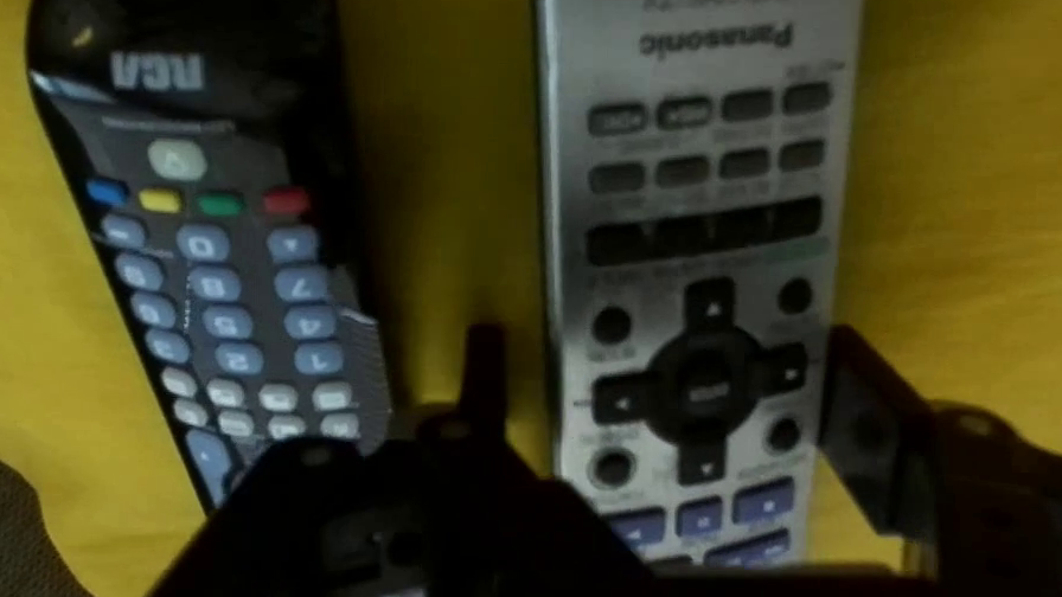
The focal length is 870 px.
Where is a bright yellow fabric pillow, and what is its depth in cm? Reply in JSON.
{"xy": [1048, 270], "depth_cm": 17.4}
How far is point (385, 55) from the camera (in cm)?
14.4
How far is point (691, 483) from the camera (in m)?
0.158
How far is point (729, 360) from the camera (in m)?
0.150
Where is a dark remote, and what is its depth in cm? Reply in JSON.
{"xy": [184, 27], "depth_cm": 12.4}
